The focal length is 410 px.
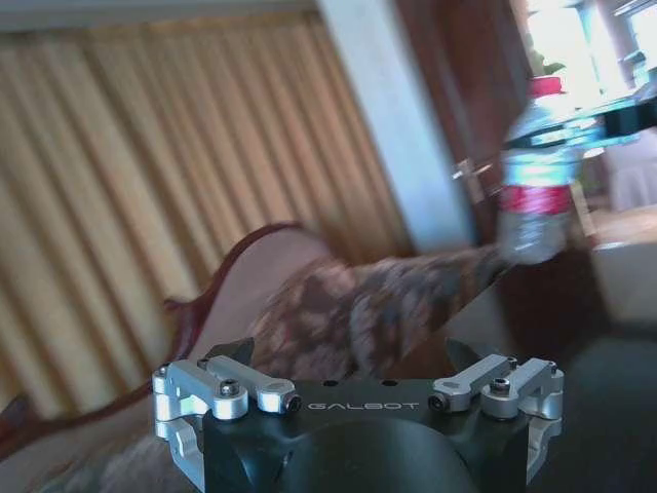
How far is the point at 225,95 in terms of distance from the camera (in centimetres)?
246.8

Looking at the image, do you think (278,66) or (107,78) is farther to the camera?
(278,66)

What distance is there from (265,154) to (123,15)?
1.022 meters

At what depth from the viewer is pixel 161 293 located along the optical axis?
82.58 inches

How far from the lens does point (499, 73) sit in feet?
7.386

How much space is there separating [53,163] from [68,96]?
13.84 inches

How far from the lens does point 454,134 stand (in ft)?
6.961

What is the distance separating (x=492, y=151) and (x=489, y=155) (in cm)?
3.1

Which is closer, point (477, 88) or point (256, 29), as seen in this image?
point (477, 88)

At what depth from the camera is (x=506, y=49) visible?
7.111 feet

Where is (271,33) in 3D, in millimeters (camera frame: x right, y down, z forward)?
(-392, -1474, 2706)

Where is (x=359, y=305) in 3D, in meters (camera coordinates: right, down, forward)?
(0.119, 0.213, 1.610)

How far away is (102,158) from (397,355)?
1.722m

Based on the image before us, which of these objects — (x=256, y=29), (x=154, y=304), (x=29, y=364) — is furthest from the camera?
(x=256, y=29)

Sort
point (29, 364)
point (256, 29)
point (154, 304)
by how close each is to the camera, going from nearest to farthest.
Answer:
point (29, 364)
point (154, 304)
point (256, 29)

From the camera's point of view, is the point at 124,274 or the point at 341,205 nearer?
the point at 124,274

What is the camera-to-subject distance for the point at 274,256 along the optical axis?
1.841 m

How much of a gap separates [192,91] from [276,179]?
704 mm

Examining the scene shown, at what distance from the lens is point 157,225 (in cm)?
209.4

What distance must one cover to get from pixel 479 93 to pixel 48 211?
7.405ft

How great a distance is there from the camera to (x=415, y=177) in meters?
2.411

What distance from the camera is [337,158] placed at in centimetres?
289.9

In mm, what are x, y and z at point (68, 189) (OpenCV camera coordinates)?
(-1253, -300, 1922)
